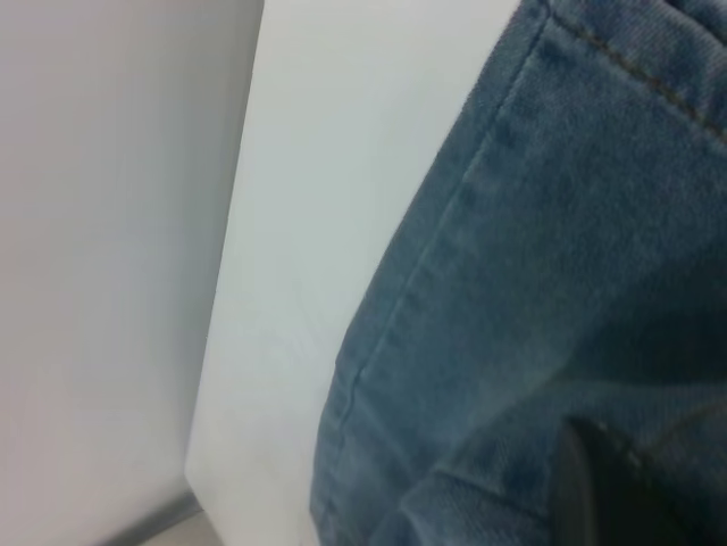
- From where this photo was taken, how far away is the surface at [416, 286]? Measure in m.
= 0.270
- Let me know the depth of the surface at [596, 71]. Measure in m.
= 0.167
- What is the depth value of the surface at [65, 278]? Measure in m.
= 0.454
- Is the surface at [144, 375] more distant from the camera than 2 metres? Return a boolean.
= False
